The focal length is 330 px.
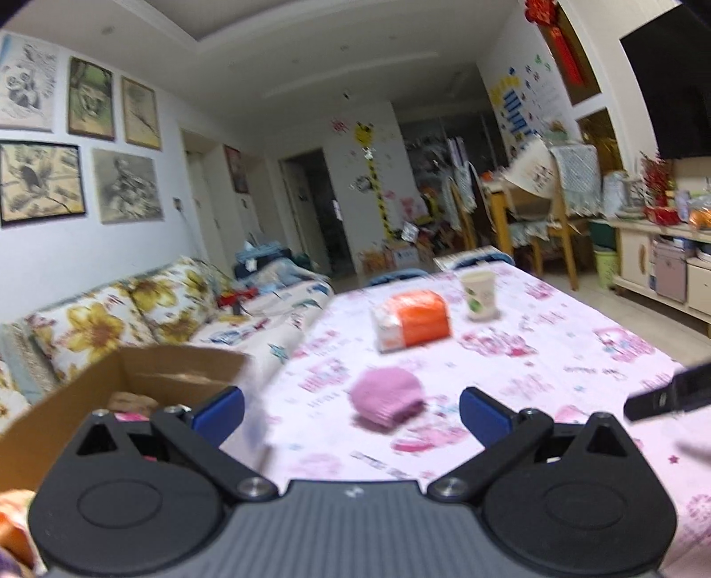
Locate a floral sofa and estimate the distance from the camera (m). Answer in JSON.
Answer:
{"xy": [116, 311], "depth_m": 0.964}

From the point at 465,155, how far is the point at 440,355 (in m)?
4.955

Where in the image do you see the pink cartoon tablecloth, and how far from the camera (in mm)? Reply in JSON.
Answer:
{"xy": [556, 351], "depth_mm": 368}

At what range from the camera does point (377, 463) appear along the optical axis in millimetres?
282

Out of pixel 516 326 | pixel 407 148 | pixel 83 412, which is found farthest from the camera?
pixel 407 148

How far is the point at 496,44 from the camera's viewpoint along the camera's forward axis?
2025mm

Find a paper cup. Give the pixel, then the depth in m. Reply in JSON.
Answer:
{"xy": [479, 296], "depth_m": 0.533}

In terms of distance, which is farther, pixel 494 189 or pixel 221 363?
pixel 494 189

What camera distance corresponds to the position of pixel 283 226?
3993 millimetres

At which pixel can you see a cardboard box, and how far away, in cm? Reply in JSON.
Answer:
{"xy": [147, 378], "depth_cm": 33.8}

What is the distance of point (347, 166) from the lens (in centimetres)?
393.4

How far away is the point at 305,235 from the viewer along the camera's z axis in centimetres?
449.8

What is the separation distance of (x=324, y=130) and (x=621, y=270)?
12.196ft

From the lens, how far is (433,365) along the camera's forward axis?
44.2 centimetres

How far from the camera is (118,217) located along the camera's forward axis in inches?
52.85

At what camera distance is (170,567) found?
35 mm

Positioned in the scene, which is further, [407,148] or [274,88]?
[407,148]

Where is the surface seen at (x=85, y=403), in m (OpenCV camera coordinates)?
(-0.296, 0.100, 0.268)

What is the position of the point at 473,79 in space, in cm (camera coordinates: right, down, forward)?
(148.6, -287.0, 316.1)

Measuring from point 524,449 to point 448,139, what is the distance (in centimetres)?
520.7

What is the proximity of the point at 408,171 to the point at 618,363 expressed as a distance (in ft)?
13.399
